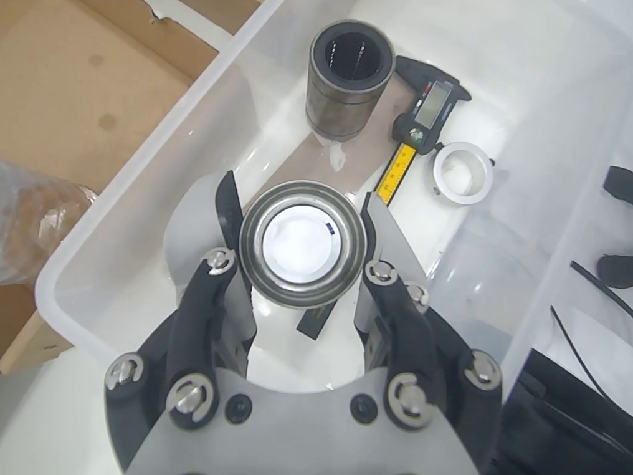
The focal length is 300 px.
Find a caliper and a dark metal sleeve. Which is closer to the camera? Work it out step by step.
Caliper: at (428, 111), depth: about 23.1 cm
Dark metal sleeve: at (350, 83), depth: about 17.1 cm
Compare the depths: 17.1 < 23.1
Closer: dark metal sleeve
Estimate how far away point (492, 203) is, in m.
0.22
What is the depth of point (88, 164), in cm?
22.8
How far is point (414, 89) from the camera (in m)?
0.25
